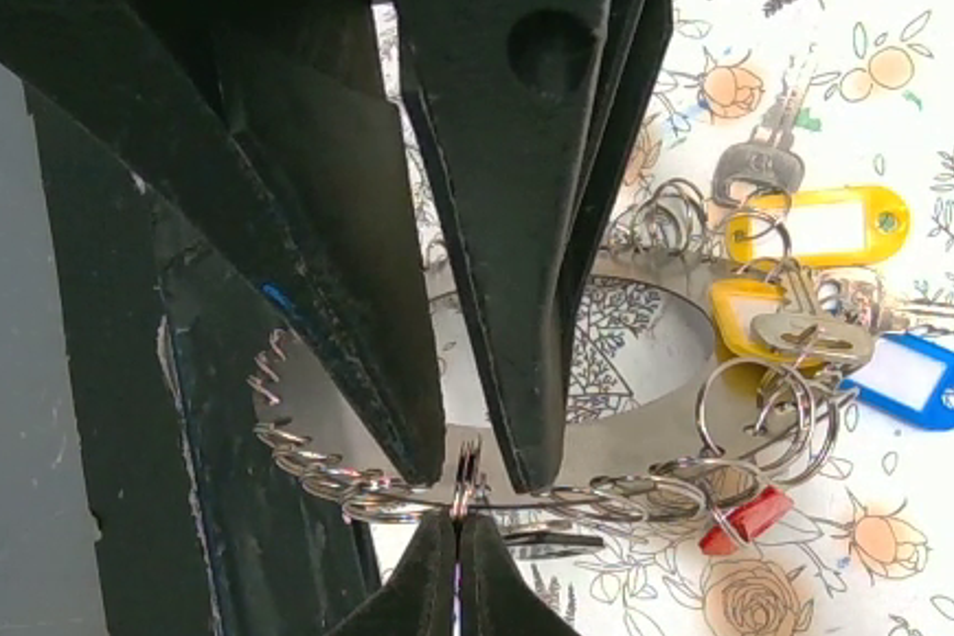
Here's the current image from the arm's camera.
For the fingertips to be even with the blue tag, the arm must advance 7.4 cm.
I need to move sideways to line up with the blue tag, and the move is 12.2 cm right.
